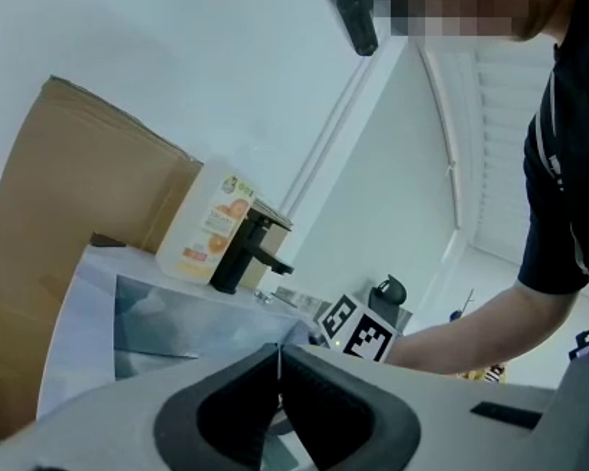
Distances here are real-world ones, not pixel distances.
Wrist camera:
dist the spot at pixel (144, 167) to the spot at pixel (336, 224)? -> 36in
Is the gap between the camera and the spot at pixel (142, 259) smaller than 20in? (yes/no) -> Yes
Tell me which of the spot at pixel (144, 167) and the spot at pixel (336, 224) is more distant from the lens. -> The spot at pixel (336, 224)
